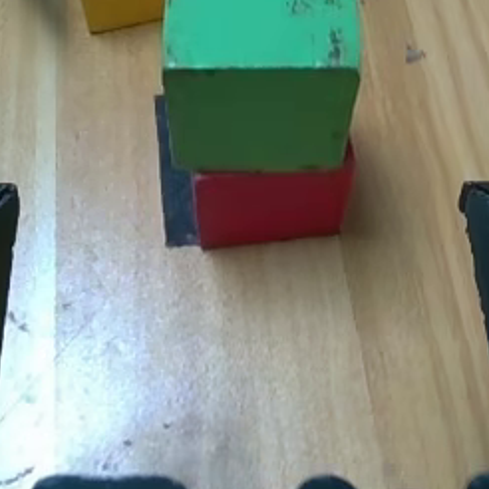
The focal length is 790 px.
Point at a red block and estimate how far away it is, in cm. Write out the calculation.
Location: (241, 209)
Opposite edges: (197, 216), (347, 189)
Apparent size = sqrt((347 - 197)**2 + (216 - 189)**2) = 152 px
True size ~ 3.9 cm
Depth = focal length * true size / apparent size = 790 * 3.9 / 152 = 20.3 cm
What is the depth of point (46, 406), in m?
0.199
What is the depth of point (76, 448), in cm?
19.3
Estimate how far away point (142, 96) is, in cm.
24.7
